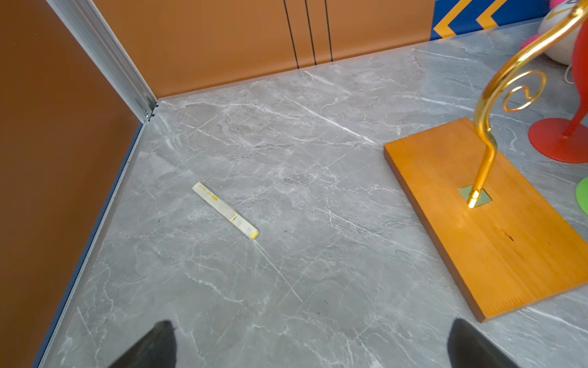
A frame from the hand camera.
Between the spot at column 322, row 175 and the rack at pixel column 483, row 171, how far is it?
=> ~192 millimeters.
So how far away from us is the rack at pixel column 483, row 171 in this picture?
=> ~264 millimeters.
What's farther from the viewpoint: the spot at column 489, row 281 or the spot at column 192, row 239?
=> The spot at column 192, row 239.
